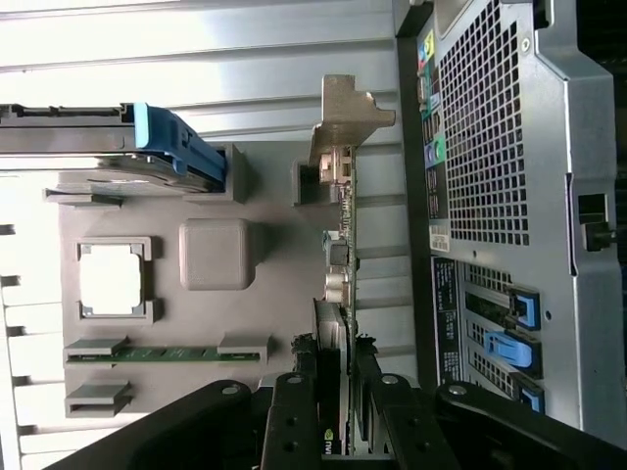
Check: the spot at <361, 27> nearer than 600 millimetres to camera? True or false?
True
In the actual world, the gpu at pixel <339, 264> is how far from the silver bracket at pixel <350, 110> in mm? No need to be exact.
59 millimetres
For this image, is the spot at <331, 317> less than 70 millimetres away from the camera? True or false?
False
